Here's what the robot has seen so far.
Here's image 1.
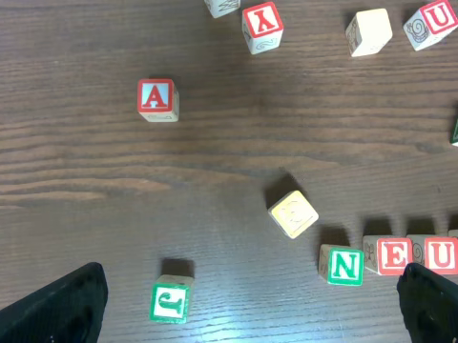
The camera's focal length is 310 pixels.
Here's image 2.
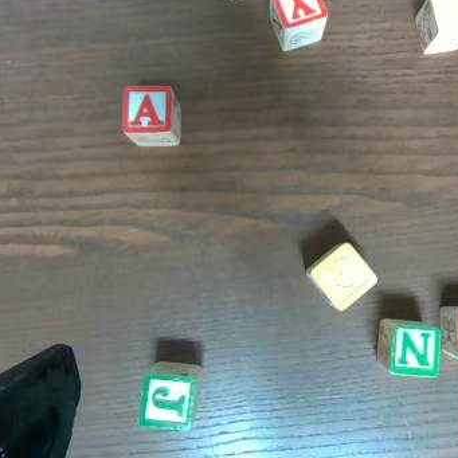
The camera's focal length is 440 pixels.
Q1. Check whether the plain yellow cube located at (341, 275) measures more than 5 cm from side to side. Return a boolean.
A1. false

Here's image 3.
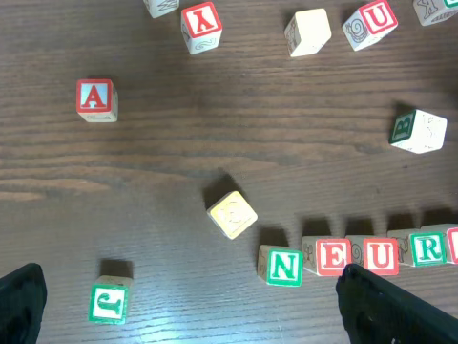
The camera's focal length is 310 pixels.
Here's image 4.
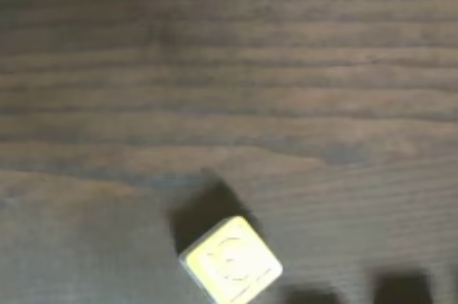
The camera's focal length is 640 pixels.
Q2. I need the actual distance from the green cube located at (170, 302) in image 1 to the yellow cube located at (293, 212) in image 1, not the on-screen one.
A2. Around 12.4 cm.

